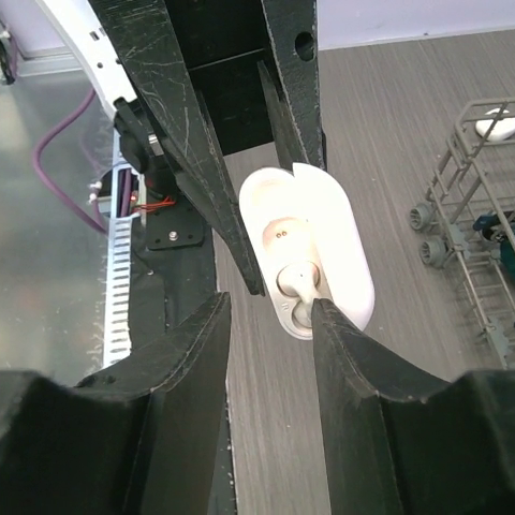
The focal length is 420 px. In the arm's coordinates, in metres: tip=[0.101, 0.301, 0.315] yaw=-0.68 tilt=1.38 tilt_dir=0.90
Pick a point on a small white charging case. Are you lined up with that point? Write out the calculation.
Small white charging case: at (298, 217)
Spot straight below the gripper: (277, 422)
Gap right in the picture: about 0.010 m
Gap up in the picture: about 0.031 m
Picture right, in the arm's axes = (cos(yaw), sin(yaw)) = (cos(-0.68), sin(-0.68)) = (0.778, -0.629)
Picture up, in the arm's axes = (-sin(yaw), cos(yaw)) = (0.629, 0.778)
Move = gap right * picture right + gap up * picture up = 0.010 * (0.778, -0.629) + 0.031 * (0.629, 0.778) = (0.027, 0.018) m
Goal = tip + move = (0.101, 0.301) + (0.027, 0.018) = (0.128, 0.319) m
Length of the move = sqrt(0.027^2 + 0.018^2) = 0.032 m
Lined up (within 0.02 m)? 0.032 >= 0.02, so no
